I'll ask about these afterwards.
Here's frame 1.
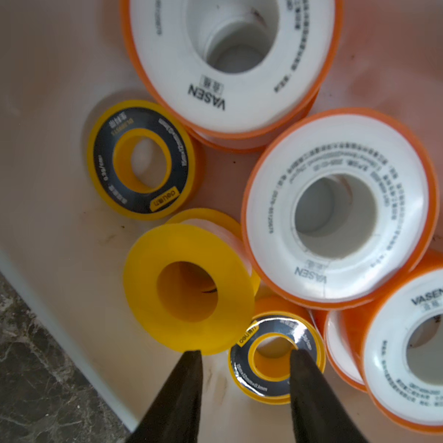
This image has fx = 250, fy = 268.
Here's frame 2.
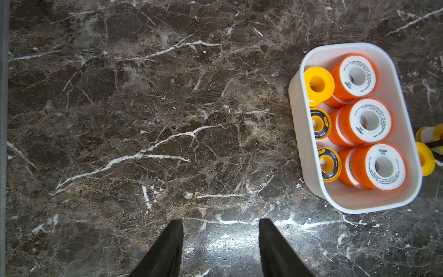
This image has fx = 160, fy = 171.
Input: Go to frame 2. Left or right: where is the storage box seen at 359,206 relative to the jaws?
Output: right
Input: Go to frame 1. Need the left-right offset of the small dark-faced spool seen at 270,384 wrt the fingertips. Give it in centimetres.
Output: right by 1.5
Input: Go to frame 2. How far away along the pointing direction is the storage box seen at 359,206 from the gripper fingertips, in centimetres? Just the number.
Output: 10.1
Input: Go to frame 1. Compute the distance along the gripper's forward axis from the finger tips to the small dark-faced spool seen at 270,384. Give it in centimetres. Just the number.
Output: 2.7
